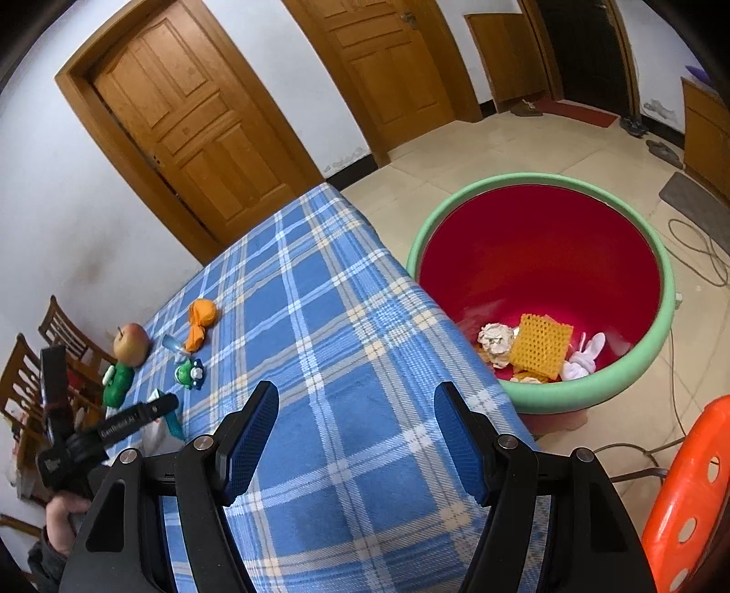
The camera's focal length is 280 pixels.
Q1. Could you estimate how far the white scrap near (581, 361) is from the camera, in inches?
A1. 11.3

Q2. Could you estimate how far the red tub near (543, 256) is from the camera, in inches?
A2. 11.7

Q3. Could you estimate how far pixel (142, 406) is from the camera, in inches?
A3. 6.6

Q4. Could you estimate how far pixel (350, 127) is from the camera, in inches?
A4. 57.8

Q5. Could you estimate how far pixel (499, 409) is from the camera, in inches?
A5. 4.9

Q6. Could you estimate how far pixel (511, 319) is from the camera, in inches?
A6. 14.8

